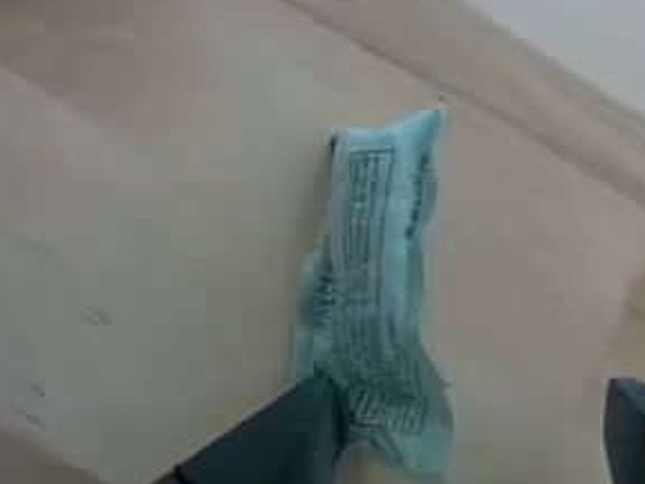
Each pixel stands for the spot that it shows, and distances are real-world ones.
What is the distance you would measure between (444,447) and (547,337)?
0.085 feet

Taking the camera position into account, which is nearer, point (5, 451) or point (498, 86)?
point (5, 451)

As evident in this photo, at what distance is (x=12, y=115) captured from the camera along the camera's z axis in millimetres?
119

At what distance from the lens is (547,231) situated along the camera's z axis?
4.76 inches

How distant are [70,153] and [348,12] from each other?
51 millimetres

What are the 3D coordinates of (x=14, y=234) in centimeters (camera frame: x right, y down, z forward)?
(-4.5, -0.1, 11.4)

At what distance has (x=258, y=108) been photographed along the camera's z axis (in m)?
0.123

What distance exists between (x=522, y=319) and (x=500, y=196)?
2.1 centimetres

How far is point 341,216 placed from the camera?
0.371 ft

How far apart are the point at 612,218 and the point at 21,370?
0.096m

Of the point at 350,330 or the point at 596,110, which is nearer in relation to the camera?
the point at 350,330

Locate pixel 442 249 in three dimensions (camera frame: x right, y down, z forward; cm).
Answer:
(2.0, 0.1, 11.9)

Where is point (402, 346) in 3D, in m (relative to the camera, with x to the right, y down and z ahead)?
(0.012, 0.015, 0.105)

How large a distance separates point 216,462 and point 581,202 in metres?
0.078

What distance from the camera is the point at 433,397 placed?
107 millimetres

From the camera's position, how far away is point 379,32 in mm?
129

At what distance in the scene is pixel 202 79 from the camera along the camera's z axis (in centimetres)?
12.3

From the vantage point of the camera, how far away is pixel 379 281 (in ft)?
0.351

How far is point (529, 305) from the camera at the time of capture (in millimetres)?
117

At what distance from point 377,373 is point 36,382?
0.159ft
